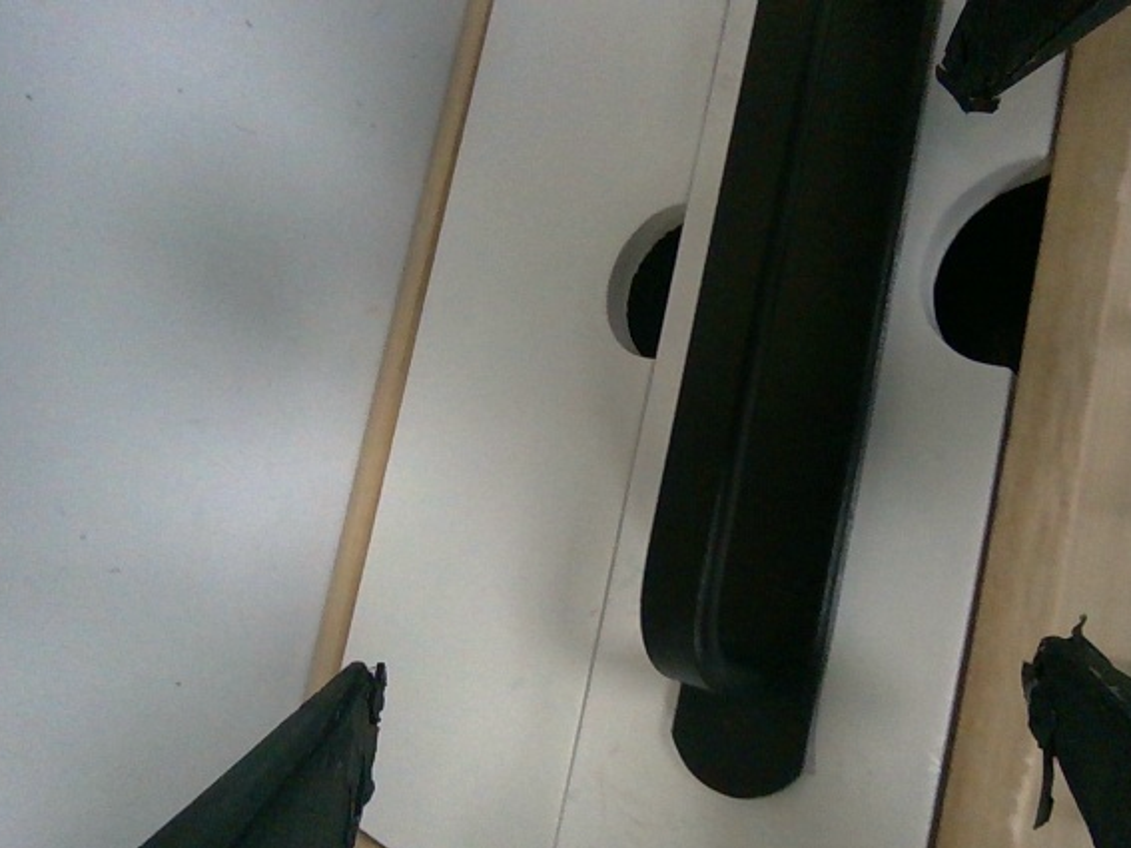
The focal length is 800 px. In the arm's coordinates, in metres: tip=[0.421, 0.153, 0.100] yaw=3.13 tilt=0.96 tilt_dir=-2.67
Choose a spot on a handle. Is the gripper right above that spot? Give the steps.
Handle: pixel (733, 567)
Going straight down, the gripper lands at: (100, 507)
Gap right in the picture ≈ 0.031 m
Gap up in the picture ≈ 0.005 m, ignoring height (the point only appears below the landing spot because of the viewpoint)
Picture right, in the arm's axes = (cos(yaw), sin(yaw)) = (cos(3.13), sin(3.13)) = (-1.000, 0.012)
Picture up, in the arm's axes = (-sin(yaw), cos(yaw)) = (-0.012, -1.000)
Move = gap right × picture right + gap up × picture up = 0.031 × (-1.000, 0.012) + 0.005 × (-0.012, -1.000) = (-0.031, -0.005) m
New position = tip + move = (0.421, 0.153) + (-0.031, -0.005) = (0.390, 0.148) m
Distance to move = √((-0.031)² + (-0.005)²) = 0.031 m
Lined up (within 0.02 m)? 0.031 ≥ 0.02, so no
